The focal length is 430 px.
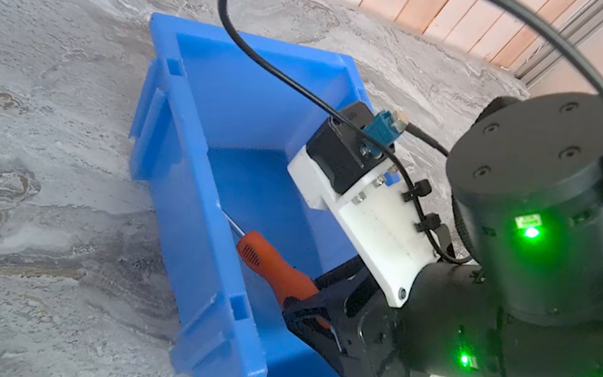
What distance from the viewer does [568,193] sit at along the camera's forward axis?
11.2 cm

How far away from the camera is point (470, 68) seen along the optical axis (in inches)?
27.17

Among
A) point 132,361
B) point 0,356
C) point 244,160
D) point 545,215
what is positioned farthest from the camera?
point 244,160

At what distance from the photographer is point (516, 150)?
0.13 meters

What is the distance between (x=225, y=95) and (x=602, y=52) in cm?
70.4

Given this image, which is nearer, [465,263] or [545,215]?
[545,215]

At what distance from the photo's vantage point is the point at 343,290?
226mm

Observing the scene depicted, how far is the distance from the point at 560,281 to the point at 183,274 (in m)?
0.23

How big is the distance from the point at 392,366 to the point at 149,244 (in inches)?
7.70

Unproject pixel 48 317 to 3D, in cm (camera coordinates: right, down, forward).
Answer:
(-14.5, 7.2, 27.7)

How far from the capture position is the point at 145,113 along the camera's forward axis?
0.29 m

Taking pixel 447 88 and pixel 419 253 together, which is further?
pixel 447 88

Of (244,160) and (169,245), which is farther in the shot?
(244,160)

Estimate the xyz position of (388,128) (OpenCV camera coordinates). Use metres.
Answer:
(0.046, -0.028, 0.218)

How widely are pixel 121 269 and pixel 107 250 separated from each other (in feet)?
0.05

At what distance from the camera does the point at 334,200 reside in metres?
0.21

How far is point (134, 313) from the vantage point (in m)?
0.30

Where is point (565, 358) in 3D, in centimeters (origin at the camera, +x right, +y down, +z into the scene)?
(10.0, 6.0, 14.4)

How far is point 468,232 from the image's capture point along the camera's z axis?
0.14 m

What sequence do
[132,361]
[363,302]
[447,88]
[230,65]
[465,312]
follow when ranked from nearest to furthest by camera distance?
[465,312]
[363,302]
[132,361]
[230,65]
[447,88]

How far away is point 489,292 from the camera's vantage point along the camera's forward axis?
0.578ft

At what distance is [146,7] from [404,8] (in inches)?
14.97

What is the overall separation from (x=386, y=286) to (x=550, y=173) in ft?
0.34
